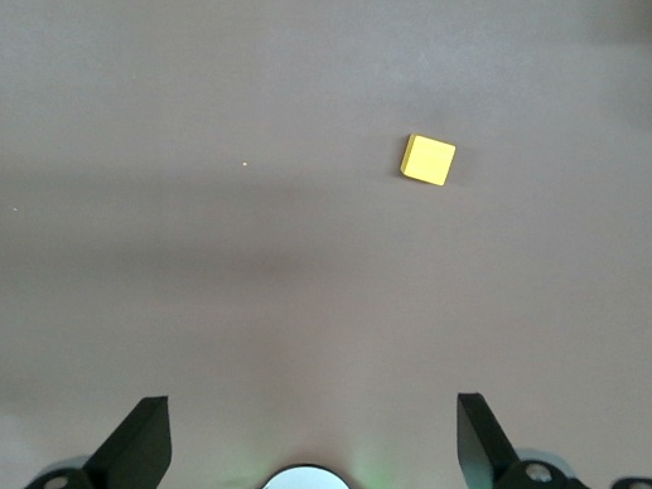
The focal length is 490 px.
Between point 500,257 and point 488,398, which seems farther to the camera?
point 488,398

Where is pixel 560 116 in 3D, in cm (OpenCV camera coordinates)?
(29.5, -16.1, 59.4)

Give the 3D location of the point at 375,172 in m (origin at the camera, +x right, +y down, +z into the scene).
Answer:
(0.064, -0.094, 0.626)

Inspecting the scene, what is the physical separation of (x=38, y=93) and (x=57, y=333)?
33.0 cm

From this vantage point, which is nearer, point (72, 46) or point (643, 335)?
point (72, 46)

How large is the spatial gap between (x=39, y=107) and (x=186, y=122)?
0.618ft

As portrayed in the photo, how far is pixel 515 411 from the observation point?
0.71 metres

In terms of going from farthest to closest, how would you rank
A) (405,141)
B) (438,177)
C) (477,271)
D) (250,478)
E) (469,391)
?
(250,478)
(469,391)
(477,271)
(405,141)
(438,177)

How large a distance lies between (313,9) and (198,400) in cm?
56.0

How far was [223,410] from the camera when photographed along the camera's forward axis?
73.1 cm

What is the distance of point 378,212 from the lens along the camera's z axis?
0.64 m

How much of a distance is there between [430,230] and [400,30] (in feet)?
0.83

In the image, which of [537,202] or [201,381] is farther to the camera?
[201,381]

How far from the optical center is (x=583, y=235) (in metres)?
0.63

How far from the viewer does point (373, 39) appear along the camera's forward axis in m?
0.58

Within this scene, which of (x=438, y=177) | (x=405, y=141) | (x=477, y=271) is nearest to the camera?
(x=438, y=177)

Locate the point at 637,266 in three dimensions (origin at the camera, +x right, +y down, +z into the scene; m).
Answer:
(0.422, 0.030, 0.640)

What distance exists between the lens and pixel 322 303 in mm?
678

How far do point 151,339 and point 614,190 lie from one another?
66.2 centimetres

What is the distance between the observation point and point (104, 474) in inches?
4.63

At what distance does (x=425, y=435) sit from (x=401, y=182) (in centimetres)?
38.0

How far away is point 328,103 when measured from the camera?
1.989 ft

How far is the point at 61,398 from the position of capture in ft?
2.43
